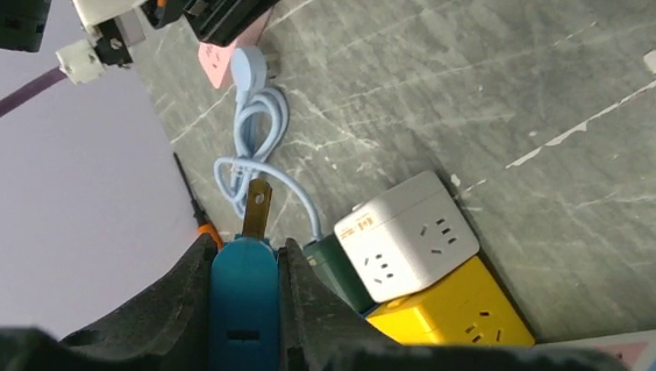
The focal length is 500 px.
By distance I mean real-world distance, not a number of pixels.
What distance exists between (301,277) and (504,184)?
205 mm

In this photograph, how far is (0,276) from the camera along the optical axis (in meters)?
0.568

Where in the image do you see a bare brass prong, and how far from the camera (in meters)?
(256, 211), 0.141 meters

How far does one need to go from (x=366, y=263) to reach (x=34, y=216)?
501 millimetres

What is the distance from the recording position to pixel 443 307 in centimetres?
28.0

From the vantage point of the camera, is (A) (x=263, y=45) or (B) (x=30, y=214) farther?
(B) (x=30, y=214)

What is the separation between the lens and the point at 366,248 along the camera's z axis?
0.306 meters

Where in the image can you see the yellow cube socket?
(449, 307)

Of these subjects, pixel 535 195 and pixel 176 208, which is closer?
pixel 535 195

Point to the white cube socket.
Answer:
(403, 235)

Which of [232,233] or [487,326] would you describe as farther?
[232,233]

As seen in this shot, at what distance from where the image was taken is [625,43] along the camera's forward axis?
0.711ft

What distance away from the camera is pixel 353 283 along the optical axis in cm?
35.7

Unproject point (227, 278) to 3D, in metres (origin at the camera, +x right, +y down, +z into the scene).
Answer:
(-0.023, 0.021, 0.113)

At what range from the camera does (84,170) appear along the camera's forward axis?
2.167 feet

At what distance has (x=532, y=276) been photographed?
0.293 meters

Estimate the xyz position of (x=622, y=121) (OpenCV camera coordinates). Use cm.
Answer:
(12.5, -2.7, 22.8)

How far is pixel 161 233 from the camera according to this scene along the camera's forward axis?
676mm

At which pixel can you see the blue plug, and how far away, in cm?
(243, 330), 11.1 cm

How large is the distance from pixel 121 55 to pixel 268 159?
9.56 inches

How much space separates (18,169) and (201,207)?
24.9 cm
